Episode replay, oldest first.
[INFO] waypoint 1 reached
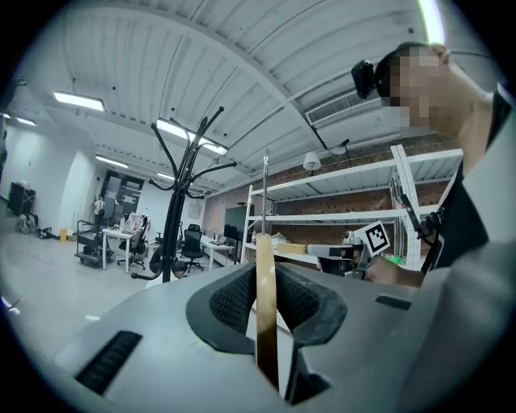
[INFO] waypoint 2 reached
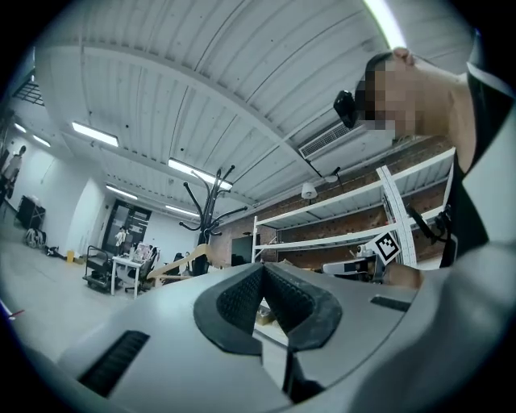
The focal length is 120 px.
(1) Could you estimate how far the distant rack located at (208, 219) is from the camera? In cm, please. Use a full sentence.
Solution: Relative to the camera, the distant rack located at (208, 219) sits at a depth of 60 cm.
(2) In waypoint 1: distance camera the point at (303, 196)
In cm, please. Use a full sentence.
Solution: The camera sees the point at (303, 196) at a depth of 193 cm.
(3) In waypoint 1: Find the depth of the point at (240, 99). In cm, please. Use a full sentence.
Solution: The estimated depth of the point at (240, 99) from the camera is 136 cm.
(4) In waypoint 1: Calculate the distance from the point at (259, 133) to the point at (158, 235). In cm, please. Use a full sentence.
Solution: The distance from the point at (259, 133) to the point at (158, 235) is 500 cm.
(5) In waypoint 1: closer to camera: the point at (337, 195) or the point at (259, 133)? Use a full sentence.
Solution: The point at (337, 195) and the point at (259, 133) differ in depth, and the closer of them is the point at (337, 195).
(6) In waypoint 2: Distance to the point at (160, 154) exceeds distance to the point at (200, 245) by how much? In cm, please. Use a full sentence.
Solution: Behind the point at (200, 245), at a greater camera distance, sits the point at (160, 154), by 148 cm.
